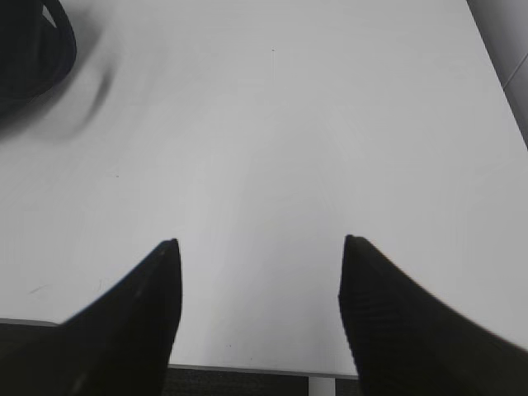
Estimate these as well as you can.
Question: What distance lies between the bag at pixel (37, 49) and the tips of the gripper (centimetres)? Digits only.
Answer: 38.8

